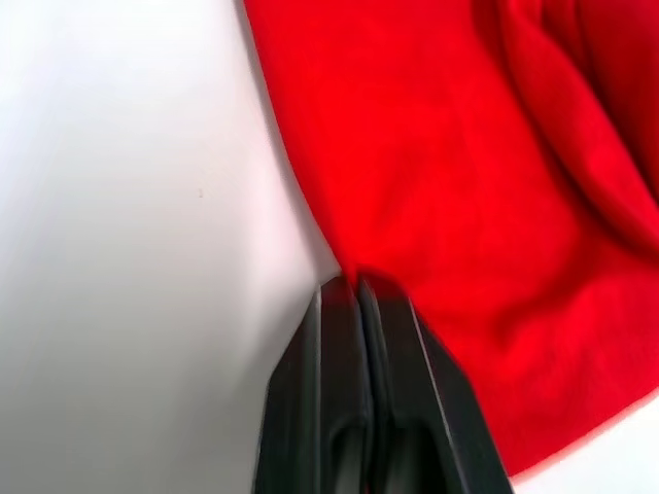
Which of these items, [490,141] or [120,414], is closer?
[120,414]

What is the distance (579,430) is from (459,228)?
0.054 m

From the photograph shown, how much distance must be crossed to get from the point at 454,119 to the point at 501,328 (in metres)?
0.064

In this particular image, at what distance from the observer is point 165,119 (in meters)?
0.104

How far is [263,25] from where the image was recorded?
11.5cm

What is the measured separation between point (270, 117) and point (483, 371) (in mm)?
84

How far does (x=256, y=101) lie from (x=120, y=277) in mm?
59

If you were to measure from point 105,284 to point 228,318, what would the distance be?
28 mm

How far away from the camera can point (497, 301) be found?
102 millimetres

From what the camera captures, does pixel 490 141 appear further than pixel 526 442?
Yes

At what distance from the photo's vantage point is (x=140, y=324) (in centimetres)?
8.6

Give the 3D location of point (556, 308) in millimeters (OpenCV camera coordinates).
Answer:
(58, 17, 103)

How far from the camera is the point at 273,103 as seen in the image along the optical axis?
109 mm

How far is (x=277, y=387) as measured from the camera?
0.063 meters

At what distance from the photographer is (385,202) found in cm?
10.4

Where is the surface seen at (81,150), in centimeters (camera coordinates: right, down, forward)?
(-6.0, -2.2, 9.7)

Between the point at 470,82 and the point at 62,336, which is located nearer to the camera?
the point at 62,336

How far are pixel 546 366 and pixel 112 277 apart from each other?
0.334 ft

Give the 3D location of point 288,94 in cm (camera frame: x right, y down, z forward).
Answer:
(-1.1, -4.0, 10.8)

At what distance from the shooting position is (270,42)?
113 millimetres

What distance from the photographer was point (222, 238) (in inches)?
3.79
